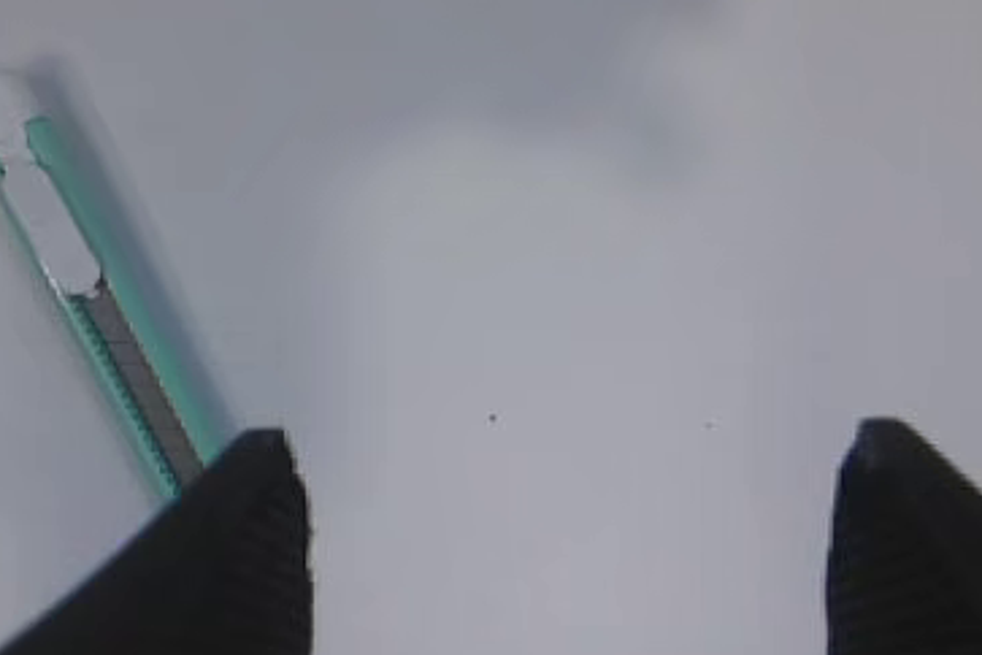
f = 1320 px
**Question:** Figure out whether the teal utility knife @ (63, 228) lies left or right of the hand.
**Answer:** Left.

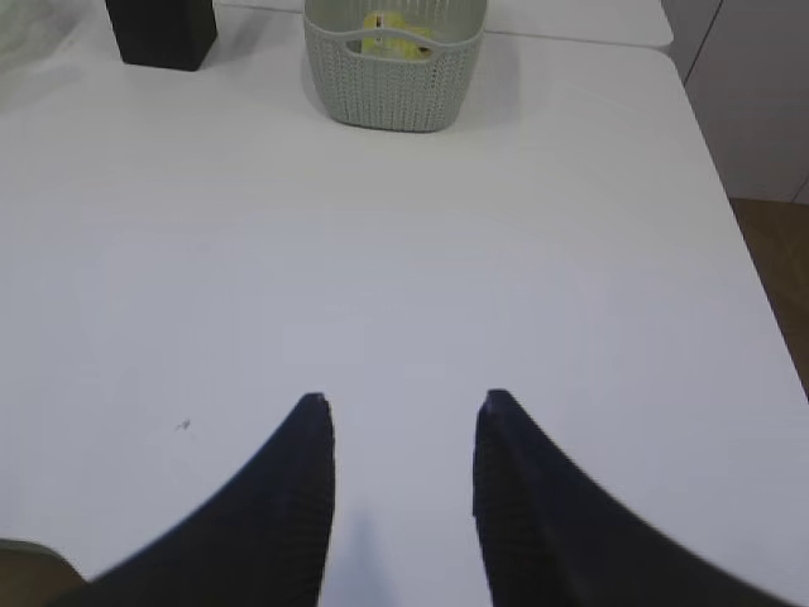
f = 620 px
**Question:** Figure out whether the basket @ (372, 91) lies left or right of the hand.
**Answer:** Left.

